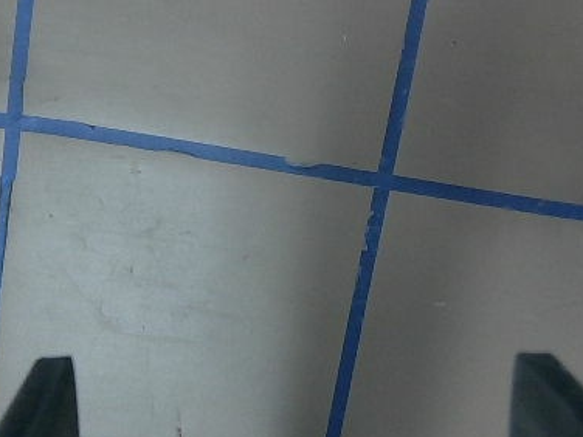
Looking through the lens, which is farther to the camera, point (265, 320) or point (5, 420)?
point (265, 320)

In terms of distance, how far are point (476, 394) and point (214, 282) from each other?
0.619 ft

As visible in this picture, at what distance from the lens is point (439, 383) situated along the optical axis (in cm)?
49.2

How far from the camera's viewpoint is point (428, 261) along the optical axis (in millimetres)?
476

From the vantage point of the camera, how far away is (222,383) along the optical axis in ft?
1.60

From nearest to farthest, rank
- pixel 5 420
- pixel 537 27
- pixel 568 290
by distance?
pixel 5 420
pixel 537 27
pixel 568 290

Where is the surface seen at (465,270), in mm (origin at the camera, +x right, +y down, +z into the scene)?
(112, 33, 478)

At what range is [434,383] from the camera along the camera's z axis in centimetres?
49.1

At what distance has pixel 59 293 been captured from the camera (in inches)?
18.61

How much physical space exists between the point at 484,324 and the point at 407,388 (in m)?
0.07

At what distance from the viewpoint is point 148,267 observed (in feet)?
1.55

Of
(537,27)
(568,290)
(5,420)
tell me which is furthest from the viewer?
(568,290)

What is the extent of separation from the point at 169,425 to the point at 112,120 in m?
0.21

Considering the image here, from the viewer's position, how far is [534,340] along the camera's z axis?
488mm

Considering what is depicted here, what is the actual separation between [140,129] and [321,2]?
0.453ft

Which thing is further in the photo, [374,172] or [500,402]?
[500,402]

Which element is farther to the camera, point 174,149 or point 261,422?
point 261,422

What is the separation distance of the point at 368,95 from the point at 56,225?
21.7 centimetres

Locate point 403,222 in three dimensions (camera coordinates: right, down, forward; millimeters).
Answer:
(71, 2, 471)

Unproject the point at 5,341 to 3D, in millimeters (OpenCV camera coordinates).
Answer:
(-192, 83, 478)

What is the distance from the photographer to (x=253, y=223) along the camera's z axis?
0.47 m

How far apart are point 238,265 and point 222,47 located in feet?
0.46

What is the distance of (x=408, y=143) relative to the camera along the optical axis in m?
0.46
